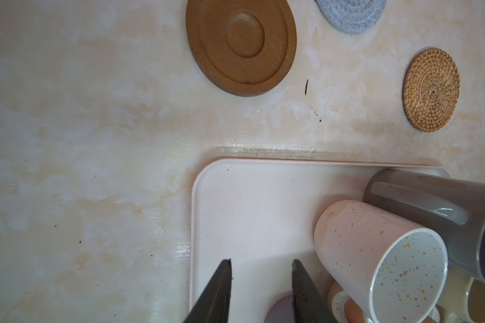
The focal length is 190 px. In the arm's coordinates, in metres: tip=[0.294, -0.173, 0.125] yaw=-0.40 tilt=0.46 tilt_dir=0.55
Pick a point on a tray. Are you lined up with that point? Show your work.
Tray: at (260, 202)
Spot straight below the gripper: (229, 202)
Offset right in the picture ≈ 0.035 m
Offset up in the picture ≈ -0.003 m
Picture right, in the arm's axes = (cos(yaw), sin(yaw)) = (cos(-0.40), sin(-0.40)) = (0.921, -0.389)
Picture up, in the arm's axes = (-sin(yaw), cos(yaw)) = (0.389, 0.921)
Move = offset right × picture right + offset up × picture up = 0.035 × (0.921, -0.389) + (-0.003) × (0.389, 0.921) = (0.031, -0.016) m
Goal = tip + move = (0.294, -0.173) + (0.031, -0.016) = (0.325, -0.189) m
Length of the move = √(0.031² + (-0.016)²) = 0.035 m
Lined up (within 0.02 m)? 0.035 ≥ 0.02, so no
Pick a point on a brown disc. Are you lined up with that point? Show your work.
Brown disc: at (241, 33)
Spot straight below the gripper: (229, 202)
Offset right in the picture ≈ 0.014 m
Offset up in the picture ≈ 0.162 m
Picture right, in the arm's axes = (cos(yaw), sin(yaw)) = (cos(-0.40), sin(-0.40)) = (0.921, -0.389)
Picture up, in the arm's axes = (-sin(yaw), cos(yaw)) = (0.389, 0.921)
Move = offset right × picture right + offset up × picture up = 0.014 × (0.921, -0.389) + 0.162 × (0.389, 0.921) = (0.076, 0.144) m
Goal = tip + move = (0.294, -0.173) + (0.076, 0.144) = (0.370, -0.029) m
Length of the move = √(0.076² + 0.144²) = 0.163 m
Lined up (within 0.02 m)? 0.163 ≥ 0.02, so no
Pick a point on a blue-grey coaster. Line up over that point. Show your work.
Blue-grey coaster: at (352, 15)
Spot straight below the gripper: (229, 202)
Offset right in the picture ≈ 0.145 m
Offset up in the picture ≈ 0.199 m
Picture right, in the arm's axes = (cos(yaw), sin(yaw)) = (cos(-0.40), sin(-0.40)) = (0.921, -0.389)
Picture up, in the arm's axes = (-sin(yaw), cos(yaw)) = (0.389, 0.921)
Move = offset right × picture right + offset up × picture up = 0.145 × (0.921, -0.389) + 0.199 × (0.389, 0.921) = (0.211, 0.127) m
Goal = tip + move = (0.294, -0.173) + (0.211, 0.127) = (0.505, -0.046) m
Length of the move = √(0.211² + 0.127²) = 0.246 m
Already lined up (within 0.02 m)? 0.246 ≥ 0.02, so no
